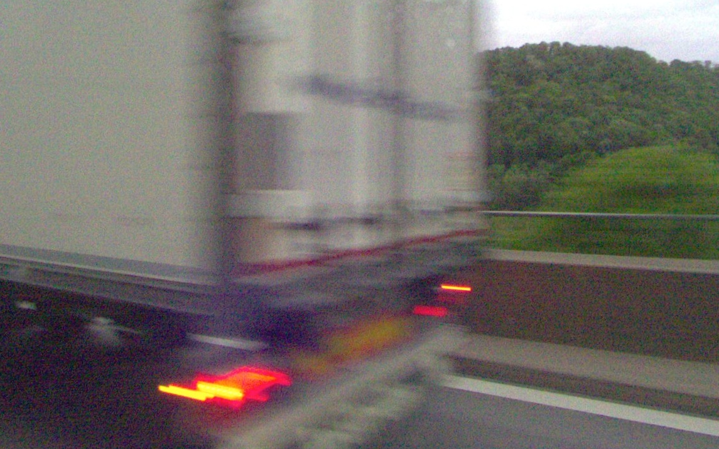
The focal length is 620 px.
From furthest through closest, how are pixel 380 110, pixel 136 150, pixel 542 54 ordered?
pixel 542 54, pixel 136 150, pixel 380 110

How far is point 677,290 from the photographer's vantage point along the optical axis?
16.5ft

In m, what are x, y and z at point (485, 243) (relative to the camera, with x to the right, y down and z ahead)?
(0.59, 0.08, 2.95)

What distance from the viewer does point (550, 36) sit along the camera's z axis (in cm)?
397

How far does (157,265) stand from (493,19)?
1886 mm

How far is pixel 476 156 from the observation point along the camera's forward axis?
2842mm

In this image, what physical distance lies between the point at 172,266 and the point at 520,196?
6.41 feet

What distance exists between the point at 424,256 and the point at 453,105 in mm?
610

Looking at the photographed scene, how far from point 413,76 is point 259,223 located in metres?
0.77

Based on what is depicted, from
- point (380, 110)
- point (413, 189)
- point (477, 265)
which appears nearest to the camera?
point (380, 110)

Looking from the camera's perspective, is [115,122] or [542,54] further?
[542,54]

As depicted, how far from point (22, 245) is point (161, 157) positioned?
1.07 m

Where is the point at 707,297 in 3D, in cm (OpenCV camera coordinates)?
(269, 53, 497)

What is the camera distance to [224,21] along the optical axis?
2.30 meters

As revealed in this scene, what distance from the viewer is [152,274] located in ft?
8.34

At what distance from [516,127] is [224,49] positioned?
69.7 inches

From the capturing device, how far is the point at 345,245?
2041mm

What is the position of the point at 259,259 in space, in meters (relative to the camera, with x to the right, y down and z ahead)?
(-0.37, 0.12, 2.26)

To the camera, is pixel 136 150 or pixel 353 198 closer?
pixel 353 198

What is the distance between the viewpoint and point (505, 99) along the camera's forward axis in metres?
3.14

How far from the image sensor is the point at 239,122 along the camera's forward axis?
2.30m

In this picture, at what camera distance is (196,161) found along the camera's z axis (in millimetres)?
2421
